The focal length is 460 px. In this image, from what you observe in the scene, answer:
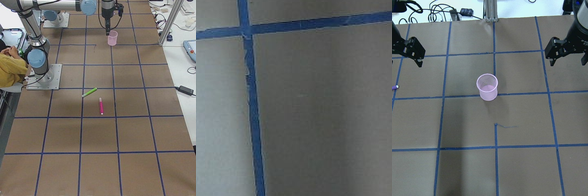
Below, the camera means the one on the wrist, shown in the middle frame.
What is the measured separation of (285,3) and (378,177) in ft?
0.695

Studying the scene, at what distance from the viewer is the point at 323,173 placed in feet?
1.671

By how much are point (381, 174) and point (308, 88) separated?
4.87 inches

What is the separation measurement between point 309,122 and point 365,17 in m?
0.123

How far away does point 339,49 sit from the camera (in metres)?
0.484

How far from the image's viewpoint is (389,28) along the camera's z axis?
19.14 inches

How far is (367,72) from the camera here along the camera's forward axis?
1.617 feet

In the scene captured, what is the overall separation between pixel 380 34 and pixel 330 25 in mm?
53

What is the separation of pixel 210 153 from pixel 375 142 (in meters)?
0.176

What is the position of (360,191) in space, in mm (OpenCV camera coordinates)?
(70, 100, 519)

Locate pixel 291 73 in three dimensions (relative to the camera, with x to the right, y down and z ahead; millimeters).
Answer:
(-3, -25, 482)

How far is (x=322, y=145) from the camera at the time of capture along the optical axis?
503 millimetres

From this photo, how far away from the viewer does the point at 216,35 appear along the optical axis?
462 mm

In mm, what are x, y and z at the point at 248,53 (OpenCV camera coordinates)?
(-47, -45, 471)

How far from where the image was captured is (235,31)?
0.464m

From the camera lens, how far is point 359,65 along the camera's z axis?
0.490 meters

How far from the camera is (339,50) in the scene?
48.4cm

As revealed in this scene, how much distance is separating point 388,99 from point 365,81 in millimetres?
31
